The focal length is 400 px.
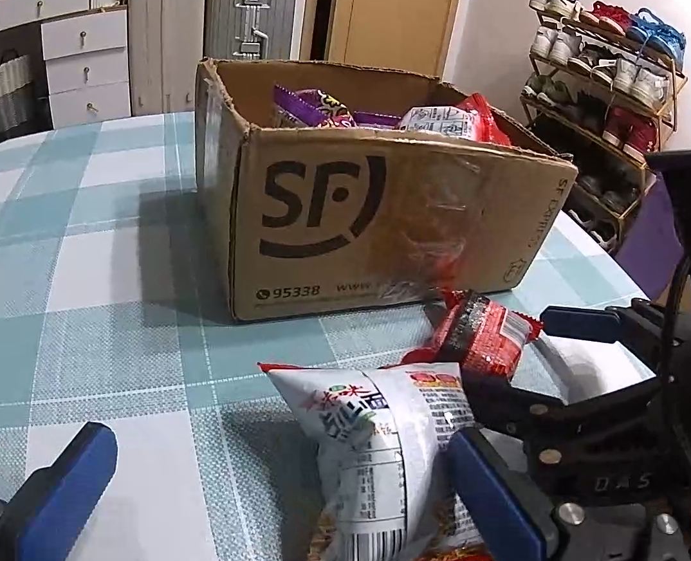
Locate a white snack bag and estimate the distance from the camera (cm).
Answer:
(374, 476), 11.9 cm

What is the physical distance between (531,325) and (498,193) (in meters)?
0.091

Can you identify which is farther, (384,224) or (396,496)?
(384,224)

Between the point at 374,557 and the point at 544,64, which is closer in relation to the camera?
the point at 374,557

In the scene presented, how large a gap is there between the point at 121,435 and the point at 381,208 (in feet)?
0.594

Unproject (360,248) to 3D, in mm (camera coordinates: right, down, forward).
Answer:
(9, -18, 227)

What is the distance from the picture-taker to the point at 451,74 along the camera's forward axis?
3007 millimetres

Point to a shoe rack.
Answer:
(608, 96)

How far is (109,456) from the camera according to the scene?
96 mm

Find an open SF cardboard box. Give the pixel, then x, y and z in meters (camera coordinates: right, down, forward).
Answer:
[377, 219], at (0.018, -0.034, 0.216)

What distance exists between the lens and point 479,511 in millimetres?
92

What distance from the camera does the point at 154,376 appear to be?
0.196m

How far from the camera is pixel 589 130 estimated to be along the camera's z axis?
1625 mm

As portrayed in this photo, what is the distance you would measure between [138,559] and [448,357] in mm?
194

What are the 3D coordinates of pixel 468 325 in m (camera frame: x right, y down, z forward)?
(0.075, 0.026, 0.232)

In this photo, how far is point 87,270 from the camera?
0.807 feet

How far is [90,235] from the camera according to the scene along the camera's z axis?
0.276m

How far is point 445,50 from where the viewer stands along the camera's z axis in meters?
2.842

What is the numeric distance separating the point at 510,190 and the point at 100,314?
0.277 metres

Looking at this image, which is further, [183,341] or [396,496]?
[183,341]
